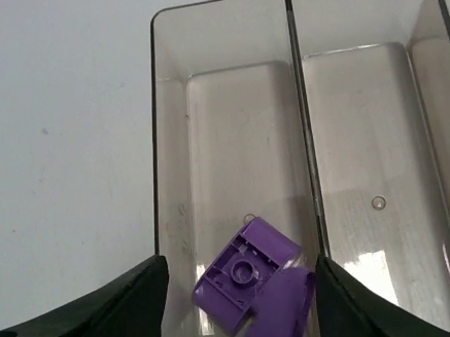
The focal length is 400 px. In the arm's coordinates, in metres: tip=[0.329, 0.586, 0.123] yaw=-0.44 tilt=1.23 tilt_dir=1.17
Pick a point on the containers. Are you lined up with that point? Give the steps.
Containers: at (237, 124)
Where the gripper would land if lowered vertically: (259, 294)
Offset right in the picture ~ -0.019 m
Offset up in the picture ~ 0.117 m
Picture right, in the arm's axes = (cos(yaw), sin(yaw)) = (cos(-0.44), sin(-0.44)) = (0.905, -0.426)
Picture up, in the arm's axes = (-sin(yaw), cos(yaw)) = (0.426, 0.905)
Move = offset right * picture right + offset up * picture up = -0.019 * (0.905, -0.426) + 0.117 * (0.426, 0.905) = (0.033, 0.114) m
New position = tip + move = (0.329, 0.586) + (0.033, 0.114) = (0.362, 0.700) m
Length of the move = sqrt(0.033**2 + 0.114**2) = 0.119 m
Lined up (within 0.02 m)? 0.119 >= 0.02, so no
